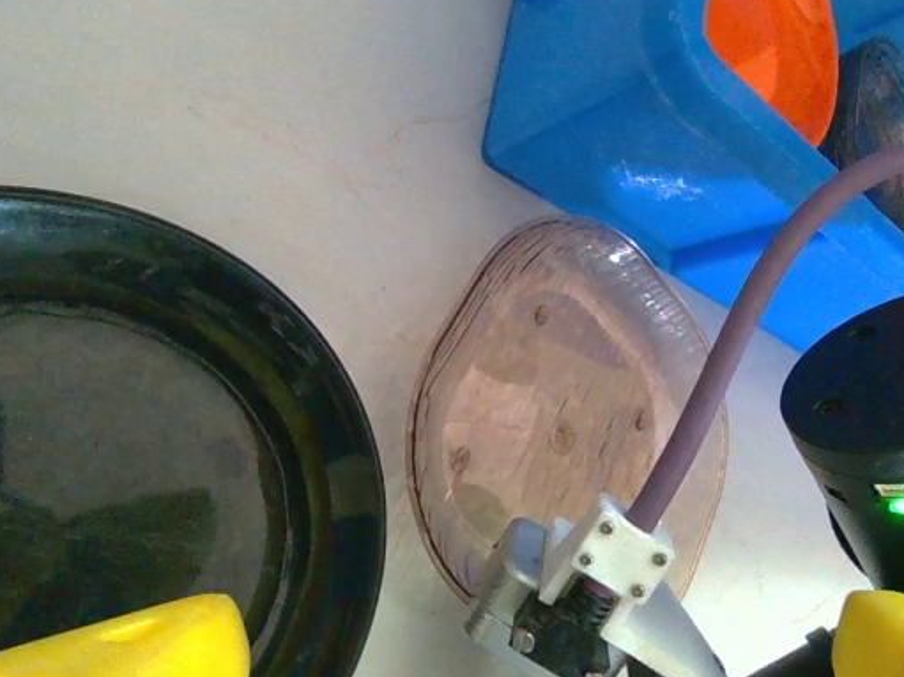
Q1. To remove the part of the blue plastic bin at [620, 119] from the shot by discarding one half, right or left, which half goes?
A1. right

Q2. If the hand sits mid-frame, which side of it, right or left, has more room to spare because of the blue plastic bin at [620, 119]?
A2. left

